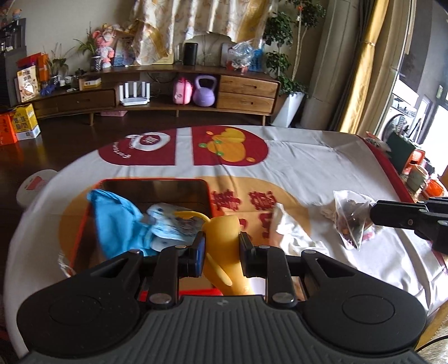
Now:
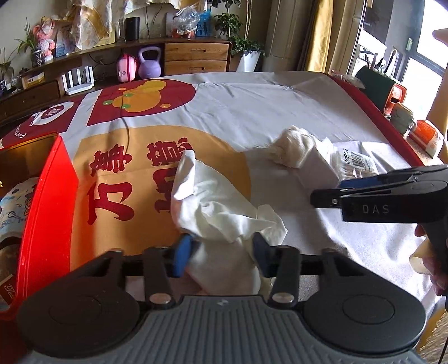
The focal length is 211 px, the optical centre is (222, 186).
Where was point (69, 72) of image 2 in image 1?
[126, 84]
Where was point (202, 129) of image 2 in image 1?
[279, 185]
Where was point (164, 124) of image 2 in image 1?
[254, 177]
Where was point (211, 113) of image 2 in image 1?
[283, 172]
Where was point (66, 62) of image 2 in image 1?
[124, 74]
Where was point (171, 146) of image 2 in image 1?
[263, 197]
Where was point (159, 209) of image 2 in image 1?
[265, 238]
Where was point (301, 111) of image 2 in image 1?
[341, 173]
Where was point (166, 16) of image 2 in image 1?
[221, 46]
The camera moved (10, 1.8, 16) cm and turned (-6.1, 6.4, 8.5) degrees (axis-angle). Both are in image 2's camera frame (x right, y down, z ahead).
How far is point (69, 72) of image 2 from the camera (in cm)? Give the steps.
Same point in image 1: (126, 84)
Lens distortion: too large to triangulate
Depth ≈ 112.0 cm
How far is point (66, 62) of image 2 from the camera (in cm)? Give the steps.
Same point in image 1: (124, 74)
Lens distortion: too large to triangulate
Depth ≈ 104.8 cm
